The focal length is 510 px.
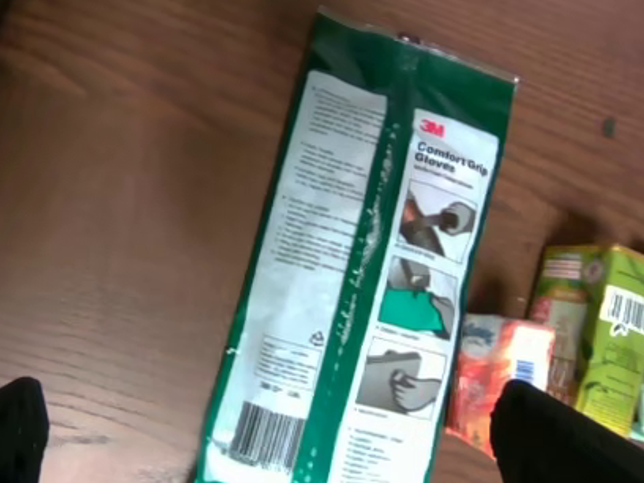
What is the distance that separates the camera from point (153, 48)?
29.0 cm

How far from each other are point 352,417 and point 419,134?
0.564 feet

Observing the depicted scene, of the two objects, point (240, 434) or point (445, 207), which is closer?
point (240, 434)

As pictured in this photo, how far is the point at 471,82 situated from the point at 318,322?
0.19m

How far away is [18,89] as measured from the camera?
268 millimetres

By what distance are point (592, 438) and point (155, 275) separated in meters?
0.25

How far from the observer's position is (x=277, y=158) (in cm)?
30.2

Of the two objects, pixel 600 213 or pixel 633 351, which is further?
pixel 600 213

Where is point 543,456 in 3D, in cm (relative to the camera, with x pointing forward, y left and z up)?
(8.4, -3.4, -3.3)

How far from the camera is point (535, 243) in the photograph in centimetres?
35.1

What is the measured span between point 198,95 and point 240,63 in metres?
0.03

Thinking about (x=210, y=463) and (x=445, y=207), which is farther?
(x=445, y=207)

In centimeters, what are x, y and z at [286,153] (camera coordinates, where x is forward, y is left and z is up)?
(30.0, 2.1, 5.2)

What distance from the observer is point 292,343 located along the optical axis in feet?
0.94

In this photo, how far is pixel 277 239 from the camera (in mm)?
292

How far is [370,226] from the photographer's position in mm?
304

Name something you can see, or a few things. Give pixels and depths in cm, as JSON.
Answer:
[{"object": "green packet", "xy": [365, 258], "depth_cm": 30.1}]

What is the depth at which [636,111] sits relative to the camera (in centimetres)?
37.9
